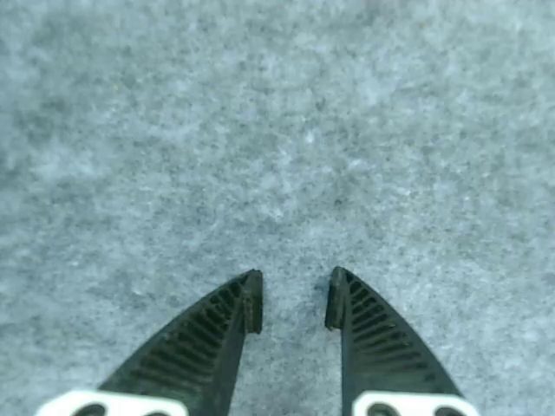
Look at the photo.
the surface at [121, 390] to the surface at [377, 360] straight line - 5 cm.
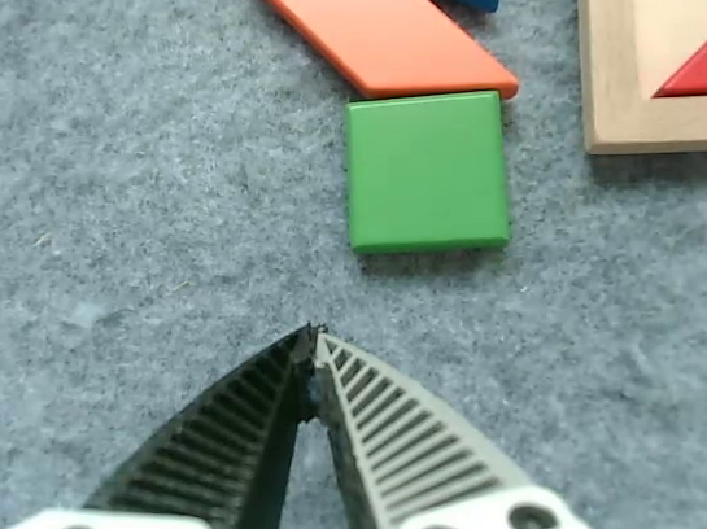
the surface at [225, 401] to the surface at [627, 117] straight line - 10 cm.
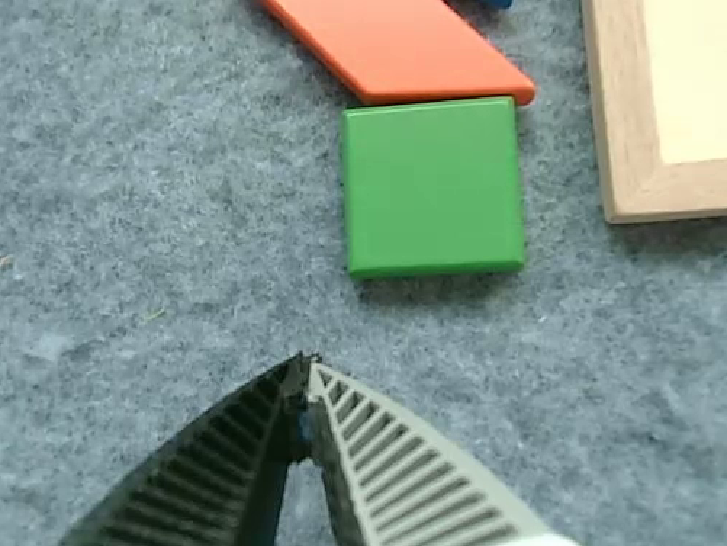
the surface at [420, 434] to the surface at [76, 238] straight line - 10 cm.
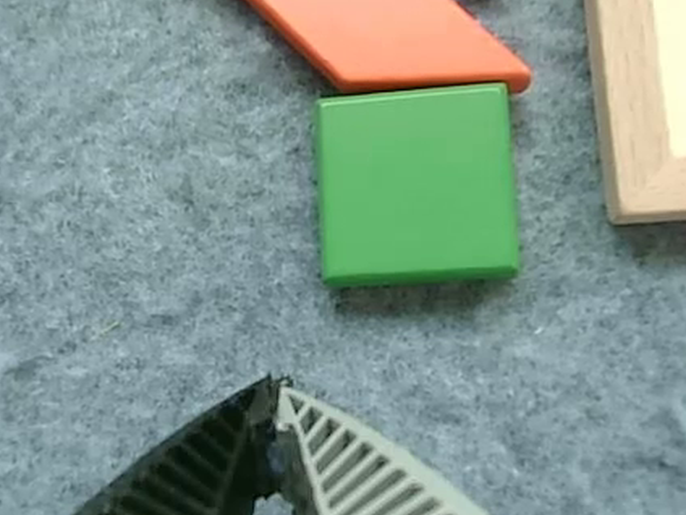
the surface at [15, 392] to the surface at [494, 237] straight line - 10 cm.
